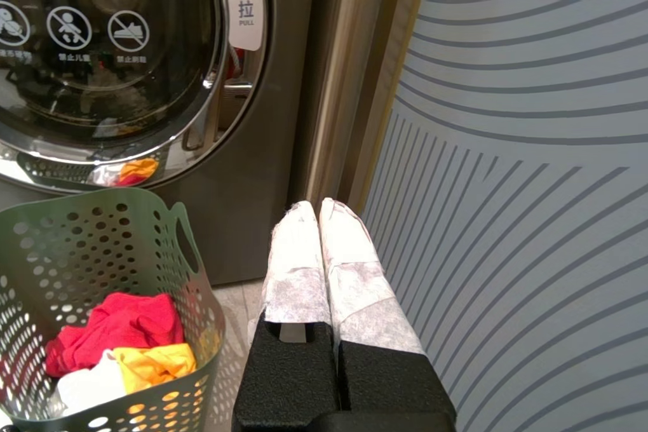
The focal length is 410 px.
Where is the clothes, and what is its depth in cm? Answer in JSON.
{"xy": [121, 340], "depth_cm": 66.3}
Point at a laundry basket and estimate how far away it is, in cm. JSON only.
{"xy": [2, 266], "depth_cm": 62.8}
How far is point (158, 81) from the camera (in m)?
0.617
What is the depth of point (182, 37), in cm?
58.7
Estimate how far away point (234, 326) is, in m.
0.862
